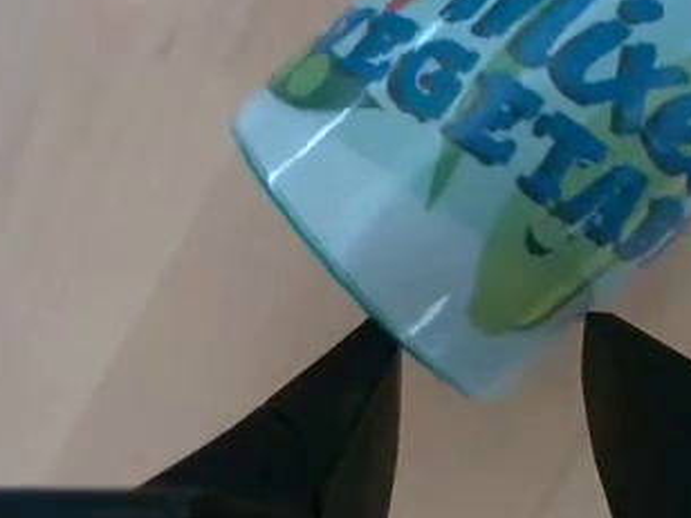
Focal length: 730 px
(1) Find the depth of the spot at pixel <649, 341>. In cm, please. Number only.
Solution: 9.0
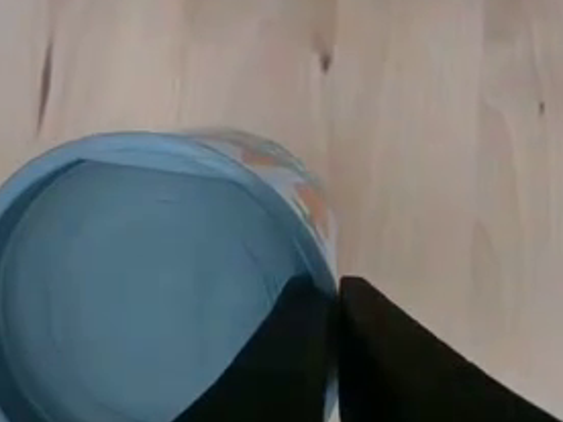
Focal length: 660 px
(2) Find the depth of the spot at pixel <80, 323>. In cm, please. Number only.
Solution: 11.9
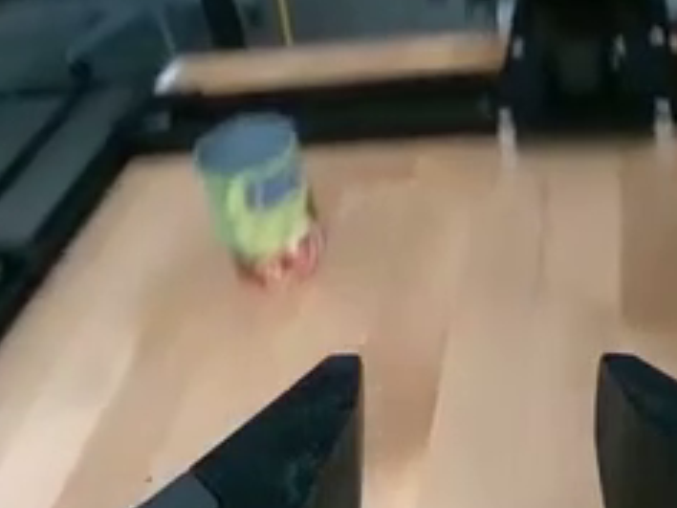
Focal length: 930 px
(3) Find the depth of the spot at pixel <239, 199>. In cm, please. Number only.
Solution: 55.2
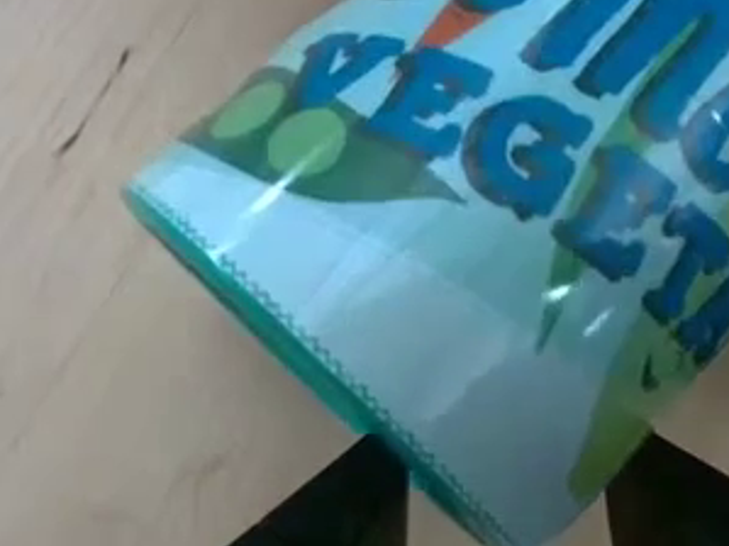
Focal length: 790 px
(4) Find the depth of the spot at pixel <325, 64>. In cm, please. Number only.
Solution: 7.7
